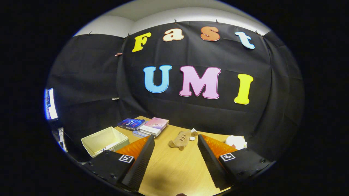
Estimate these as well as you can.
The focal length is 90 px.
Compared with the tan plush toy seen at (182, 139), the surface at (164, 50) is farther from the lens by 208 mm.
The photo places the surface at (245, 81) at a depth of 580 mm.
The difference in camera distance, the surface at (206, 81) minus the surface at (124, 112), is -382 mm.
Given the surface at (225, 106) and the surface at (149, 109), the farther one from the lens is the surface at (149, 109).
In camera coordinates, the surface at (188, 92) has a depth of 776 mm.
